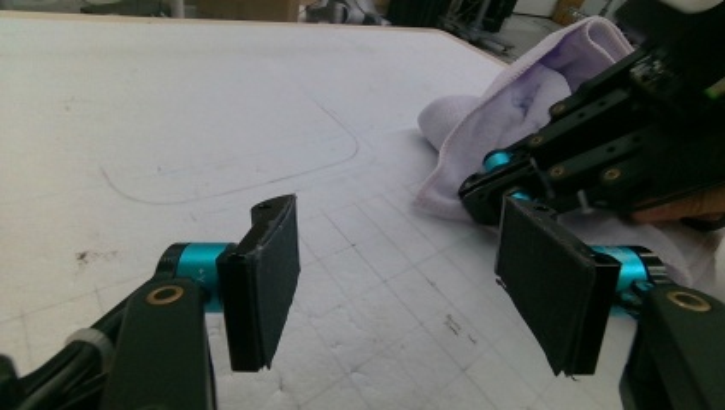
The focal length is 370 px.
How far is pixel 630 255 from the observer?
7.8cm

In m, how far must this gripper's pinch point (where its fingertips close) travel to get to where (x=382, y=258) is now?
0.06

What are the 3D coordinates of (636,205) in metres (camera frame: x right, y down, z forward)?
(0.122, 0.000, 0.164)

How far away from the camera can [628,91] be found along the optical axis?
6.79 inches

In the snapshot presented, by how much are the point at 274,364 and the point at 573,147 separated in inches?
6.75

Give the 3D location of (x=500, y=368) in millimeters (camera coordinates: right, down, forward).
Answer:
(54, 65, 146)

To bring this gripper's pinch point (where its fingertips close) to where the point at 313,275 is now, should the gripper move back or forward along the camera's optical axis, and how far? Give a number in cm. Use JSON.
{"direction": "forward", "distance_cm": 4.4}

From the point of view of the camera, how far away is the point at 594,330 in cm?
6.9

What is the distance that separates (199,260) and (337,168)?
15.4 cm

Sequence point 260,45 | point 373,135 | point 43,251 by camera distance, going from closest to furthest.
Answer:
point 43,251 < point 373,135 < point 260,45

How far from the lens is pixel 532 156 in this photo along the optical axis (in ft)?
0.62

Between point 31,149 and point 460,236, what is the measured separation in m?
0.21

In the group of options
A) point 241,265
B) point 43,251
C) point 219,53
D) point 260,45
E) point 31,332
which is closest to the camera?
point 241,265

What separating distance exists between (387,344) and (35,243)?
13.7cm

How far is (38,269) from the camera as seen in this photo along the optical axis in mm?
130

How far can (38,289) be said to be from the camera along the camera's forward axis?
0.410ft

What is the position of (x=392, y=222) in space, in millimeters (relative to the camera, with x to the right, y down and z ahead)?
(16, 9, 197)

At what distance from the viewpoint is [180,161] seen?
0.19m

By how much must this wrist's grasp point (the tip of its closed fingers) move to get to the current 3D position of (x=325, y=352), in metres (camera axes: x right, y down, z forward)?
(-0.023, 0.046, 0.020)

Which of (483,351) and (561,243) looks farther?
(483,351)

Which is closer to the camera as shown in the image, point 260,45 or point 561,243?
point 561,243

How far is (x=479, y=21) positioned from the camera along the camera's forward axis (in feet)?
10.38

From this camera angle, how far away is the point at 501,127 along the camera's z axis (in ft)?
0.74

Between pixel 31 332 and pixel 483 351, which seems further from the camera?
pixel 483 351

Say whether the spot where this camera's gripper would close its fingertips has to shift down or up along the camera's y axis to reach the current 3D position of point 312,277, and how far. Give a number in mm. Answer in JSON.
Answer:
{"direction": "down", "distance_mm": 23}

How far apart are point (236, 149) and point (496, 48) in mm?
3447

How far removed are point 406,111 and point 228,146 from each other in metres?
0.15
